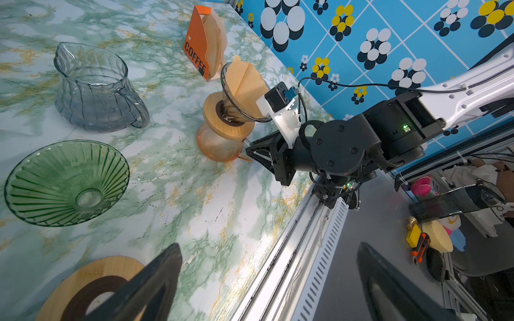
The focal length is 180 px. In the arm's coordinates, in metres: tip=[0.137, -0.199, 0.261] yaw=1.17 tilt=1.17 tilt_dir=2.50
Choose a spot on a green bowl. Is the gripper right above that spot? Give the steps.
Green bowl: at (67, 183)
Where the gripper would land: (185, 279)
Error right in the picture ≈ -0.177 m
Error up in the picture ≈ 0.095 m
Picture right, in the arm's axes = (cos(yaw), sin(yaw)) = (cos(1.17), sin(1.17)) = (0.390, 0.921)
Picture up, in the arm's axes = (-sin(yaw), cos(yaw)) = (-0.921, 0.390)
Move = error right × picture right + error up × picture up = -0.177 × (0.390, 0.921) + 0.095 × (-0.921, 0.390) = (-0.157, -0.126) m
New position = tip + move = (0.137, -0.199) + (-0.157, -0.126) = (-0.020, -0.325) m
Distance to move = √((-0.157)² + (-0.126)²) = 0.201 m
Lined up (within 0.02 m)? 0.201 ≥ 0.02, so no
